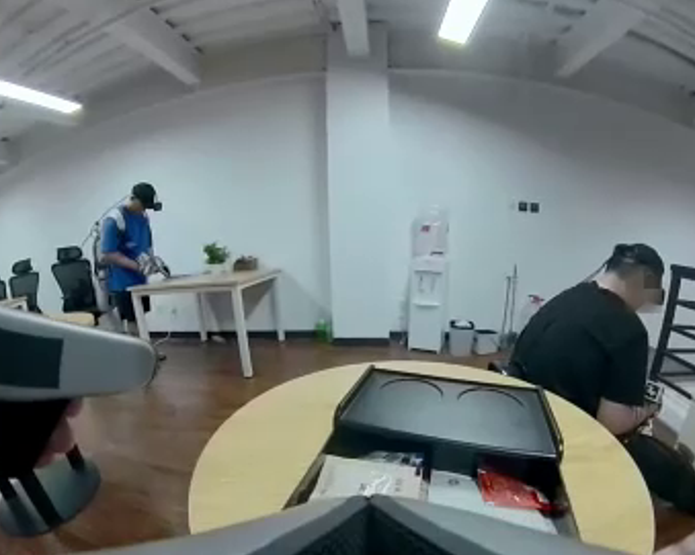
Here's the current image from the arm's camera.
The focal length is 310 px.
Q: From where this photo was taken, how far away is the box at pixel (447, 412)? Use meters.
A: 0.31 m
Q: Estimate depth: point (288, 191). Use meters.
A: 2.98 m
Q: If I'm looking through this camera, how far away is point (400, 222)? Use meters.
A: 2.86 m
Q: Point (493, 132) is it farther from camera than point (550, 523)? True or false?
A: true
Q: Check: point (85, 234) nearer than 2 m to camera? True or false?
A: false
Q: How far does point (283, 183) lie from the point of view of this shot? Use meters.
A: 2.98 m
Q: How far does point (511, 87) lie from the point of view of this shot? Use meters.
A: 2.60 m
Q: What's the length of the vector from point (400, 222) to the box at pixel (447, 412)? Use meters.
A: 2.66 m
